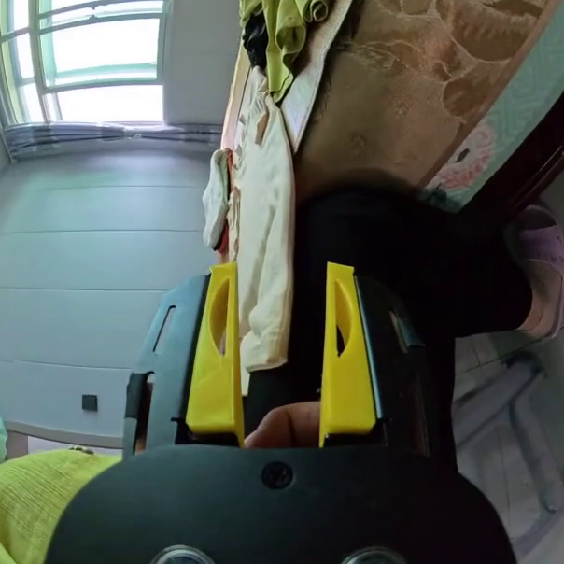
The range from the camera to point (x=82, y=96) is 84.7 inches.
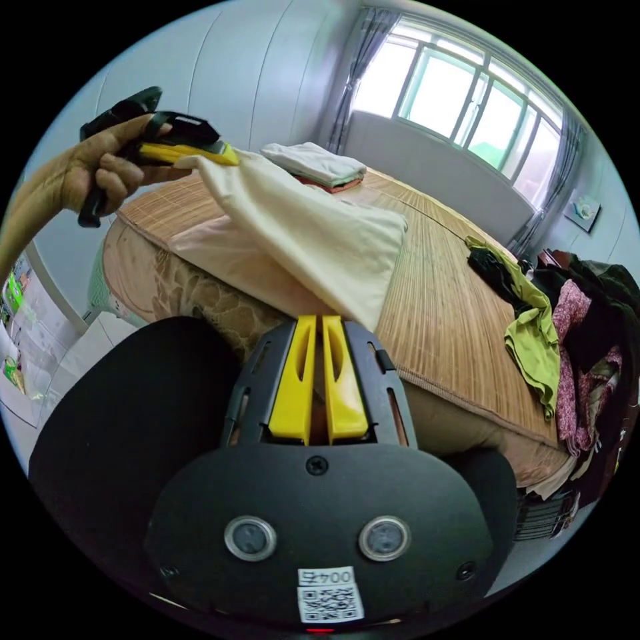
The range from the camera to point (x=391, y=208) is 26.8 inches.
